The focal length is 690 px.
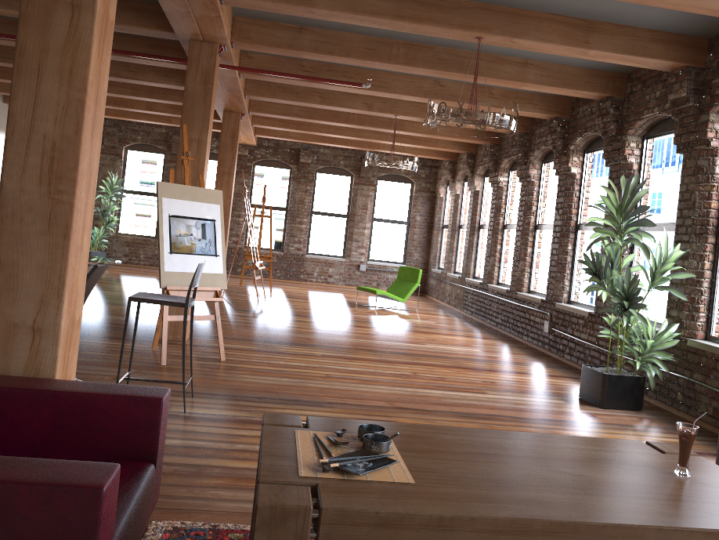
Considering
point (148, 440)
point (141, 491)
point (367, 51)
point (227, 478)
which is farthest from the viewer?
point (367, 51)

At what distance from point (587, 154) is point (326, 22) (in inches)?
157

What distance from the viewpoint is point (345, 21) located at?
5.96 m

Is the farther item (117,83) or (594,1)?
(117,83)

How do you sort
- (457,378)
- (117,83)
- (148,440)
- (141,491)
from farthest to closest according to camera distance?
(117,83) → (457,378) → (148,440) → (141,491)

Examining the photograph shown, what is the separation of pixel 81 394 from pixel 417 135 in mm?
9991

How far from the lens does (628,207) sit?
6.05 metres

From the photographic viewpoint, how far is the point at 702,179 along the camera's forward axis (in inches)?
242

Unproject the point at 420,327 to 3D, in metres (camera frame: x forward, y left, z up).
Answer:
(10.45, -0.91, -0.86)

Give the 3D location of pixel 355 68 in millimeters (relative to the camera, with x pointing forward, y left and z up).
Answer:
(8664, 55, 2548)

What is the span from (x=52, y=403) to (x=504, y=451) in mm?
1662

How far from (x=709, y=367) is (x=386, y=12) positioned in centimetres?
404

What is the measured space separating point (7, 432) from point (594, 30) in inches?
216

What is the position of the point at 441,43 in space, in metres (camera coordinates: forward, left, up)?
(7.21, -0.87, 2.39)

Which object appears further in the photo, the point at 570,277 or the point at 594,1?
the point at 570,277

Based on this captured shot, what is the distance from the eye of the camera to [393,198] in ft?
55.3

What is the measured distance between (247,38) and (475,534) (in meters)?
6.18

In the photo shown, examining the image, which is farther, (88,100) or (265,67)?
(265,67)

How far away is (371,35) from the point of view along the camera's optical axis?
7208 mm

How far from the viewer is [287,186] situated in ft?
54.3

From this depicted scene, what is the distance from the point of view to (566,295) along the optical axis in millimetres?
9051

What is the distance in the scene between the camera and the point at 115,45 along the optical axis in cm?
831

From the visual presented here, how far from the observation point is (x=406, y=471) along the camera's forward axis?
7.32 ft
